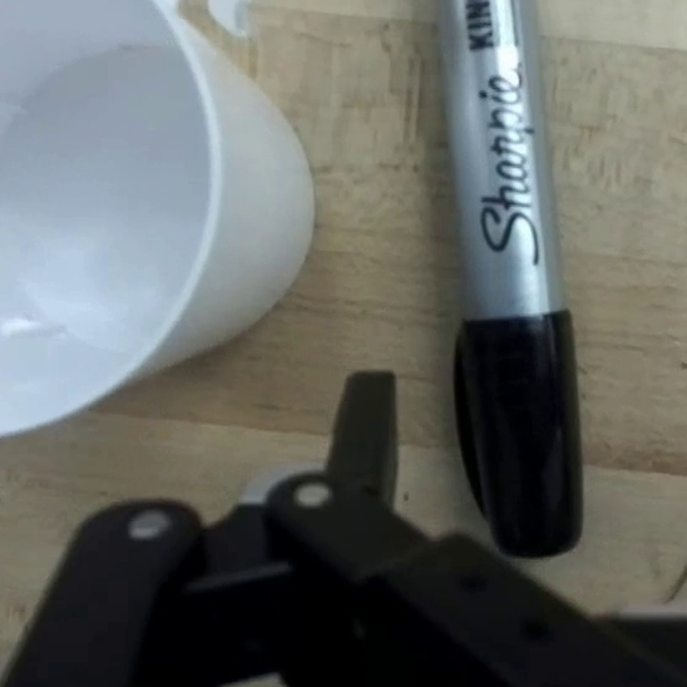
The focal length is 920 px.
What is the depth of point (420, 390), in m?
0.204
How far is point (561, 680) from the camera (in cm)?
7.8
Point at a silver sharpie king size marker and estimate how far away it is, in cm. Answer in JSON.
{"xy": [515, 394], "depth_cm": 18.3}
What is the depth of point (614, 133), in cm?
20.0
